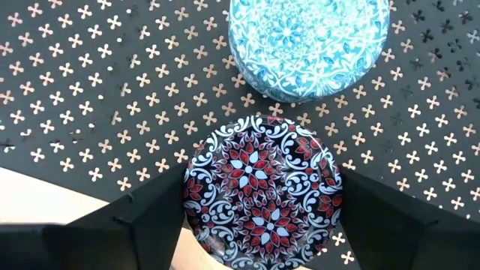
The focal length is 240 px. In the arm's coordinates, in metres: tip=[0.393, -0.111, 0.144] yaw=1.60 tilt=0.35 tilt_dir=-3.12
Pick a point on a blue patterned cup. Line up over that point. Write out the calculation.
Blue patterned cup: at (307, 41)
Spot straight below the gripper: (262, 175)
Gap right in the image ≈ 0.016 m
Gap up in the image ≈ 0.055 m
Image right, in the arm's axes = (cos(yaw), sin(yaw)) = (cos(1.60), sin(1.60)) = (-0.029, 1.000)
Image up, in the arm's axes = (-sin(yaw), cos(yaw)) = (-1.000, -0.029)
Move = gap right × image right + gap up × image up = 0.016 × (-0.029, 1.000) + 0.055 × (-1.000, -0.029) = (-0.055, 0.014) m
New position = tip + move = (0.393, -0.111) + (-0.055, 0.014) = (0.338, -0.097) m
Length of the move = √((-0.055)² + 0.014²) = 0.057 m
Lined up before the move (within 0.02 m)? 0.057 ≥ 0.02, so no
